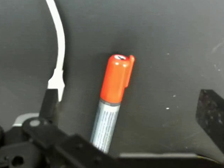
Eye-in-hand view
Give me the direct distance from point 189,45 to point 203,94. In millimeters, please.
about 63 mm

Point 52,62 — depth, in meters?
about 0.210 m

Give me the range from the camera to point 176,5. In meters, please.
about 0.198 m

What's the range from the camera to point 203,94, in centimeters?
about 16.3 cm

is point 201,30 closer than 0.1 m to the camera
nope

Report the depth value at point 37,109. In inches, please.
about 9.0 in

